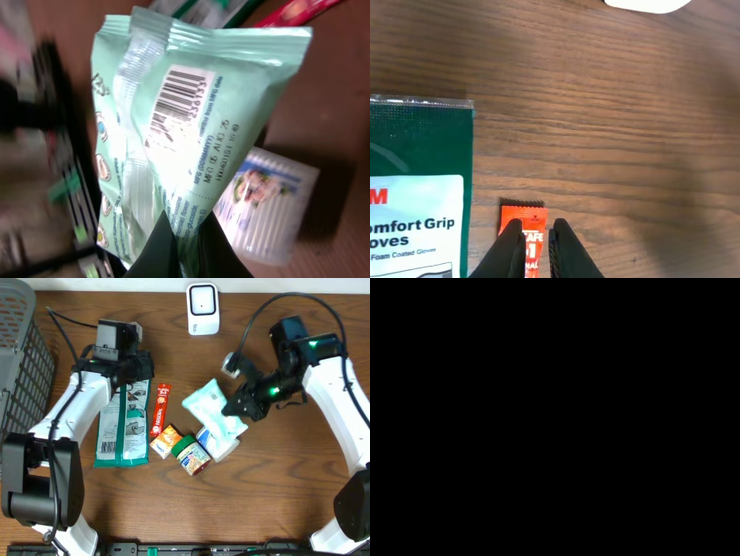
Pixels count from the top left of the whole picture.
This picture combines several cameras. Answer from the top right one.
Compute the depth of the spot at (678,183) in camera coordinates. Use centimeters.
27.2 centimeters
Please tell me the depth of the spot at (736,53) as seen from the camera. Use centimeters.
32.9 centimeters
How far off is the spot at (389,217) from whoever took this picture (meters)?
0.142 meters
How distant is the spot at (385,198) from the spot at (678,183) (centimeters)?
23.9 centimeters
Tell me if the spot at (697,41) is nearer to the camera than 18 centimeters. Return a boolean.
false
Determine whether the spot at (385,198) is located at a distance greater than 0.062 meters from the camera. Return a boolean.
true
